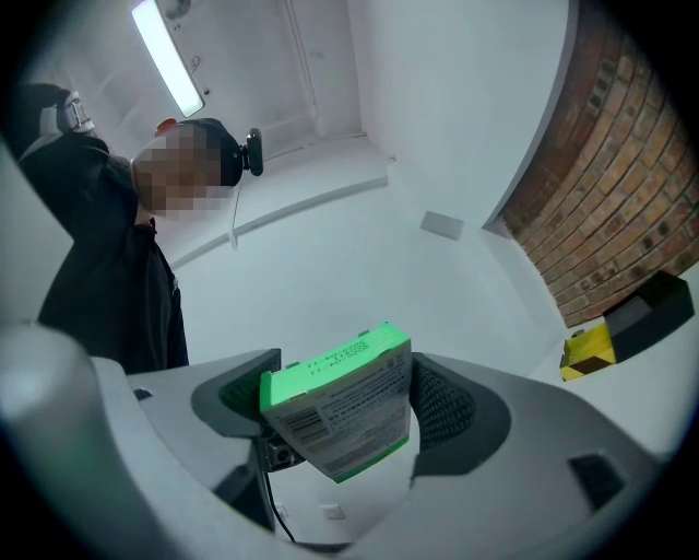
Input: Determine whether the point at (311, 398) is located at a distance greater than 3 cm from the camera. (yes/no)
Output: Yes.
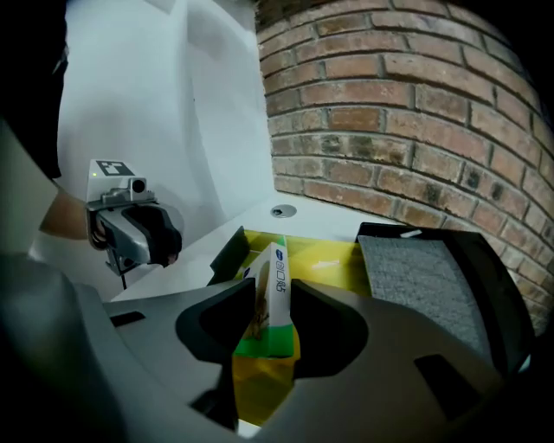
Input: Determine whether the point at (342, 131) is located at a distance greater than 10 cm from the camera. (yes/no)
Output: Yes.
